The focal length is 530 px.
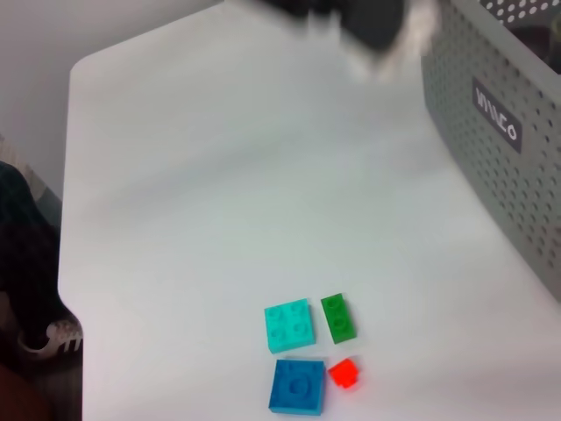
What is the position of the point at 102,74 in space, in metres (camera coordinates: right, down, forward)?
(-0.229, -0.174, 0.670)

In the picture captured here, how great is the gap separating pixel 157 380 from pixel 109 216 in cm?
18.4

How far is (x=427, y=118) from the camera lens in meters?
0.464

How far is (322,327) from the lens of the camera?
363mm

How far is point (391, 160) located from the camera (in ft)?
1.458

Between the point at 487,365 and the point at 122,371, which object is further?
the point at 122,371

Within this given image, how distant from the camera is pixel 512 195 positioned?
322 millimetres

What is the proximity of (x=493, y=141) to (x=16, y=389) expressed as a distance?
116.4 cm

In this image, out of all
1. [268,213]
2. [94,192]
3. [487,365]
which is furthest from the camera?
[94,192]

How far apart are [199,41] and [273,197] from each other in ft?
0.982

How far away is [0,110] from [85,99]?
0.224 m

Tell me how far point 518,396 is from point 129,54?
1.934ft

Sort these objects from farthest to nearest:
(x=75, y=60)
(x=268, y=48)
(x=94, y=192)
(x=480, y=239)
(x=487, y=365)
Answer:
(x=75, y=60) > (x=268, y=48) > (x=94, y=192) > (x=480, y=239) > (x=487, y=365)

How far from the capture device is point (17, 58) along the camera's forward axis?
733 millimetres

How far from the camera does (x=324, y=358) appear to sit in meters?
0.349

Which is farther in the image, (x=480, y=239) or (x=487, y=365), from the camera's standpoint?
(x=480, y=239)

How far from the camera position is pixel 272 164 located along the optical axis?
482 mm

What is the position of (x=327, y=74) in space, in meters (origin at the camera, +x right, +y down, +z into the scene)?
(0.042, -0.142, 0.544)

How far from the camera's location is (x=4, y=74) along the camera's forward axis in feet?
2.443

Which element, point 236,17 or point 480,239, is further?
point 236,17

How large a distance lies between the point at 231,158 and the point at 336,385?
246 millimetres

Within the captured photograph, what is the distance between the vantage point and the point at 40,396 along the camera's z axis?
4.073ft

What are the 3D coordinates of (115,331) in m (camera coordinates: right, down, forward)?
(-0.131, 0.090, 0.409)
